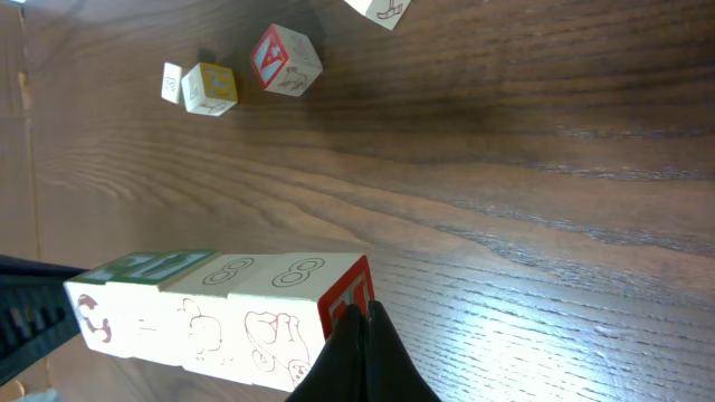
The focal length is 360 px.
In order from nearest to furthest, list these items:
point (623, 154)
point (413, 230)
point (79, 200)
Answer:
point (623, 154), point (413, 230), point (79, 200)

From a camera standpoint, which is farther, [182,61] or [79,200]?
[79,200]

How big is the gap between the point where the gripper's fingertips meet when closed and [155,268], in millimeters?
82

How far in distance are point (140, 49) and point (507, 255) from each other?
435mm

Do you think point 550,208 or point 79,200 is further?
point 79,200

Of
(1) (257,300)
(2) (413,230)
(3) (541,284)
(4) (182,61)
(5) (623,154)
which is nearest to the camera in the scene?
(1) (257,300)

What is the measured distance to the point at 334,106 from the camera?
0.234m

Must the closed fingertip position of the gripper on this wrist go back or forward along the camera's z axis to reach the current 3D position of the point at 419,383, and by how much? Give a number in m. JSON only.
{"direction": "back", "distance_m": 0.035}

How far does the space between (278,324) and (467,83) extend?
146mm

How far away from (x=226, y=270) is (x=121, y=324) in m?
0.048

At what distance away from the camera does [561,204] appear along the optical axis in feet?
0.519

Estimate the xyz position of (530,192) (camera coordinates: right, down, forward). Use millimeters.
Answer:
(81, -3, 166)

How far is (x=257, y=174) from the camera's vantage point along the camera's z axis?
0.946 ft

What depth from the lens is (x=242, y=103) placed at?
0.962 feet

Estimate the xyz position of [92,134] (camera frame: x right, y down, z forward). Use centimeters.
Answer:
(-37.7, -9.4, 51.8)

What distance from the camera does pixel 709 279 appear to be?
5.14 inches

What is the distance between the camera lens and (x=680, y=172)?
13.3cm

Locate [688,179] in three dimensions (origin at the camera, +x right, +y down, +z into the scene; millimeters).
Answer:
(123, -7, 132)

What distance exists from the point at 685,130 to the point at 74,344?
2.871 feet

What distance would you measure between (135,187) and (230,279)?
0.398 metres

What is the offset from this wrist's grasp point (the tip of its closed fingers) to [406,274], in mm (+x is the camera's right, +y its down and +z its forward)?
(30, 8, 115)

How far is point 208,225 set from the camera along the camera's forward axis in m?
0.339

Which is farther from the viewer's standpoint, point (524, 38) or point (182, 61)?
point (182, 61)

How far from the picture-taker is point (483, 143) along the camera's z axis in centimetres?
17.7

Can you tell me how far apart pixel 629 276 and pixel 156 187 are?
0.419 metres

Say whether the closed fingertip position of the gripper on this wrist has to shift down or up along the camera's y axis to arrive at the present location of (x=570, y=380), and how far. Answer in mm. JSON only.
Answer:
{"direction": "down", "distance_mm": 46}

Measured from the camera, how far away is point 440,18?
18.6 centimetres
